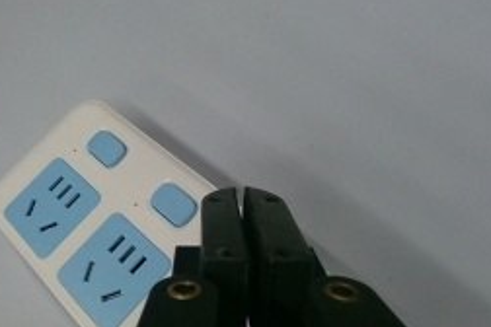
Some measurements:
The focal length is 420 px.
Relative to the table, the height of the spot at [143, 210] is 1.2in.
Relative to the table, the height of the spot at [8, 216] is 1.1in.
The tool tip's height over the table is 2.5in.
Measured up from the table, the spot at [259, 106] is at 0.0in.
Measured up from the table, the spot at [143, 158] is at 1.1in.
